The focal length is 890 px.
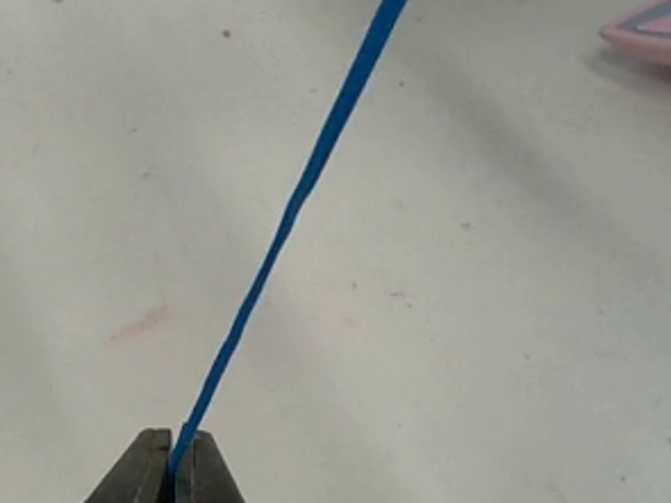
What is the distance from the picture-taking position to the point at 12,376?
1.214ft

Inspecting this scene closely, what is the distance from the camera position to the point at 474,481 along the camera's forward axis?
1.054ft

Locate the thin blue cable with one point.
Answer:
(330, 137)

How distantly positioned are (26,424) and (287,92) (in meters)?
0.212

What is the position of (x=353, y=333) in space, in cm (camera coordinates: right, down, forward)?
(0.7, 3.4, 36.6)

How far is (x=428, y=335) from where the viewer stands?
36.2 centimetres

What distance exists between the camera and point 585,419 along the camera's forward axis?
1.092ft

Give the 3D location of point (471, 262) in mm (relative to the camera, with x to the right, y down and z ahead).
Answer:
(55, 6, 382)

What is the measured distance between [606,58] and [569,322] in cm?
15.1

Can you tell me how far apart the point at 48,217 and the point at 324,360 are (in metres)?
0.164

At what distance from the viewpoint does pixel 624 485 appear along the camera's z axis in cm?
31.5

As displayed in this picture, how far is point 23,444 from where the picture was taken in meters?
0.348

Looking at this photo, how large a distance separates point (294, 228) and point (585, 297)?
0.125 metres

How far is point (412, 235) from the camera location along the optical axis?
0.395 m

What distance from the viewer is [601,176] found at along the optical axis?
404mm

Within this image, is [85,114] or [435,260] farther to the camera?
[85,114]

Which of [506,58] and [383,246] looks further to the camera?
[506,58]

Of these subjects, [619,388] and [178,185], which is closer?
[619,388]
